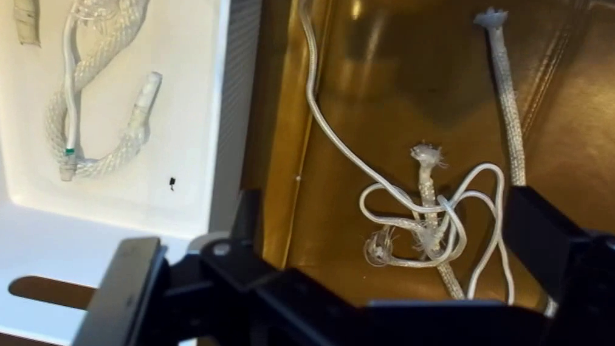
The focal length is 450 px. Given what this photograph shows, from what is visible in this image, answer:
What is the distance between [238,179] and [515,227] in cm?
33.0

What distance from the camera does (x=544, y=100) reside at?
0.436 meters

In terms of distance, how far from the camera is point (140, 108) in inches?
17.85

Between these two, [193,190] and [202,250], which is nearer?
[202,250]

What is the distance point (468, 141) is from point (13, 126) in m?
0.482

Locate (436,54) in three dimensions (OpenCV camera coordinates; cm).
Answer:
(12.3, -11.3, 42.2)

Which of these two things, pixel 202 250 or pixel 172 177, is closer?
pixel 202 250

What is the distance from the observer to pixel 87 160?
0.486 metres

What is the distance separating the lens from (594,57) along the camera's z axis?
0.420 meters

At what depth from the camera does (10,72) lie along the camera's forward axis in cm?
45.2

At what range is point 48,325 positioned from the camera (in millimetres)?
353

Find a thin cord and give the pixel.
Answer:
(72,117)

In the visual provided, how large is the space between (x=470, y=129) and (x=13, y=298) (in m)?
0.445

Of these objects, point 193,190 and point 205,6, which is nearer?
point 205,6

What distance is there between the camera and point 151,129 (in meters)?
0.466

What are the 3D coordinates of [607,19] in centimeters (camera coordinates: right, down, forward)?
(27.6, -14.2, 40.7)

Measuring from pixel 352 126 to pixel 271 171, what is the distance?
0.095 meters

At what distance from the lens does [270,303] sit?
3.50 inches
